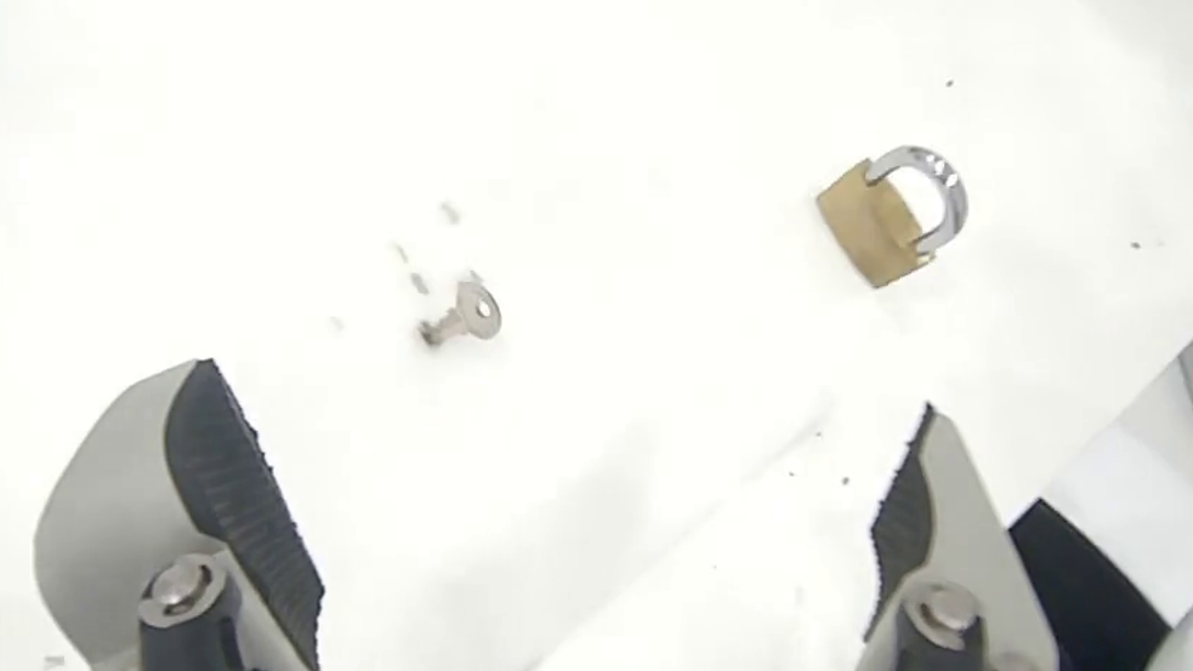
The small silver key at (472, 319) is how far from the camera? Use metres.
0.246 m
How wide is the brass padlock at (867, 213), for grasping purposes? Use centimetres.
4.9 cm
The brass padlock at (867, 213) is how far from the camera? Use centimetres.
25.4 cm
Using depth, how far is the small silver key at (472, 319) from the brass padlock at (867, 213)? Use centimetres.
15.2 cm
